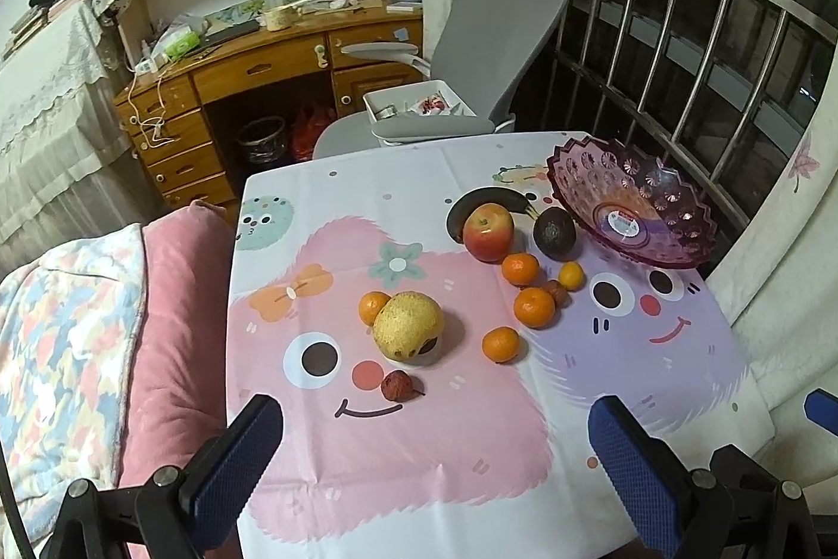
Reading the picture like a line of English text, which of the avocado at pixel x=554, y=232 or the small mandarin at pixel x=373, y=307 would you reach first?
the small mandarin
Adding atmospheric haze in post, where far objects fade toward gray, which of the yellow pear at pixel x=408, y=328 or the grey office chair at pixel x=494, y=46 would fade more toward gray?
the grey office chair
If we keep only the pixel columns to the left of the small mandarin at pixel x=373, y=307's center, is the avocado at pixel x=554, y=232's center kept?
no
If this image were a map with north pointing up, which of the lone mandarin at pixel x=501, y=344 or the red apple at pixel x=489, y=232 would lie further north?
the red apple
